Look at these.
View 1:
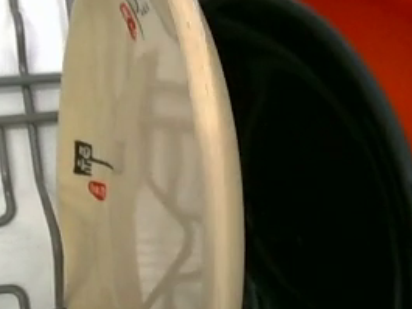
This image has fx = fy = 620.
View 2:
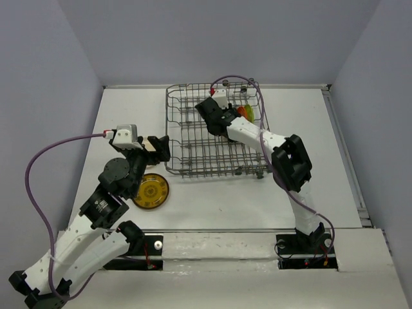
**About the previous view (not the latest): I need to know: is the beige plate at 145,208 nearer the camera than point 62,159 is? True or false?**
true

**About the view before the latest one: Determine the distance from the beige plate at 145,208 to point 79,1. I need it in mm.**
73 millimeters

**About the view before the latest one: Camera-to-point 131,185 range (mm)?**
167 millimeters

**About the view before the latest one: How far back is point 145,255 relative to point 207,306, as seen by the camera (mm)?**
37 millimeters

